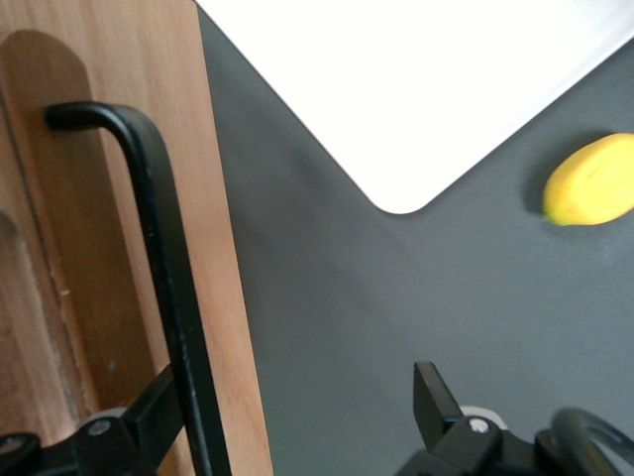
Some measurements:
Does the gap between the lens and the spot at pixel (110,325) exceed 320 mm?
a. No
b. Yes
a. No
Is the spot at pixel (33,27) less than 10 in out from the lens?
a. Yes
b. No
a. Yes
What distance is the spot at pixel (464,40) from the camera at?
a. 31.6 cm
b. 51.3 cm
a. 31.6 cm
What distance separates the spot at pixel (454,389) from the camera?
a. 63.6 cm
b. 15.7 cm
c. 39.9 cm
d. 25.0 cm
c. 39.9 cm
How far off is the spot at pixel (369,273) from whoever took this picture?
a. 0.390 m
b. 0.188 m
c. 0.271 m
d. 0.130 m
a. 0.390 m
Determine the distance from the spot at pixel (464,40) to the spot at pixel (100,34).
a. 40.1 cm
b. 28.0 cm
b. 28.0 cm
